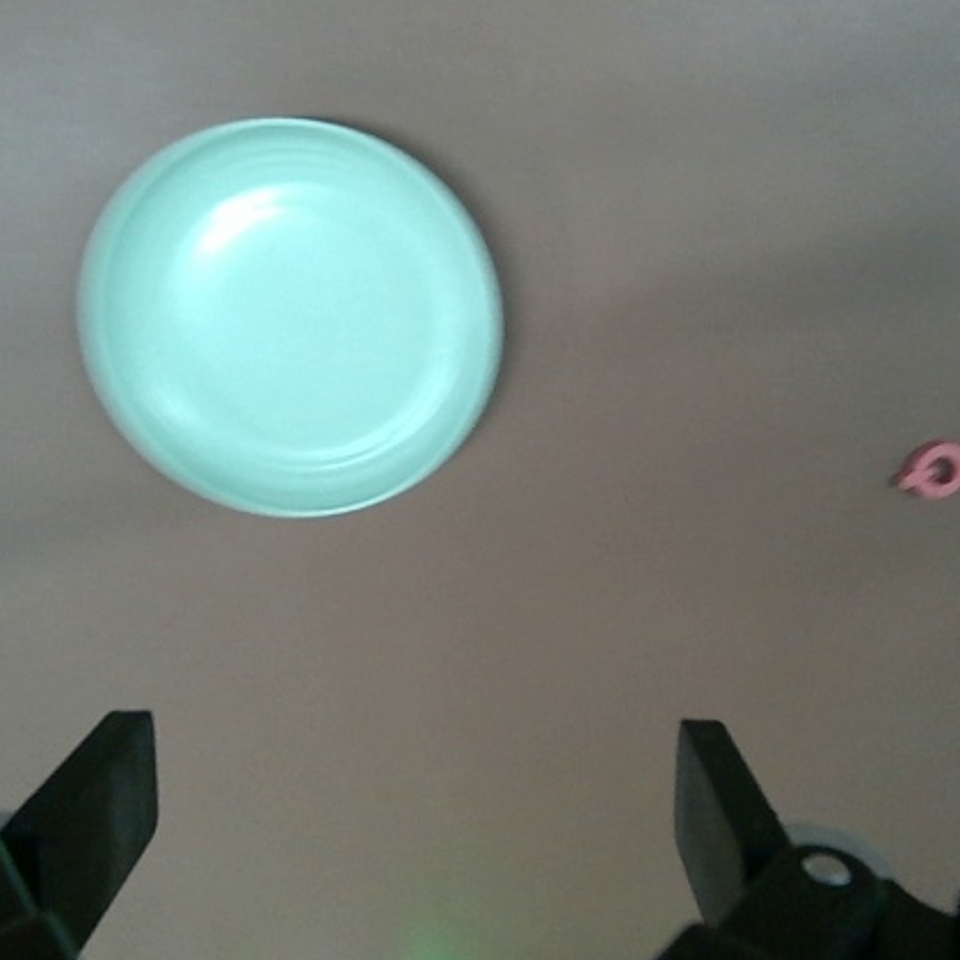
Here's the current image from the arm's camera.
In the camera picture, the vertical way to aim at the green plate at (291, 316) is up.
The green plate at (291, 316) lies ahead of the gripper tips, along the gripper axis, by 299 mm.
The left/right gap between the gripper fingers and the green plate at (291, 316) measures 83 mm left.
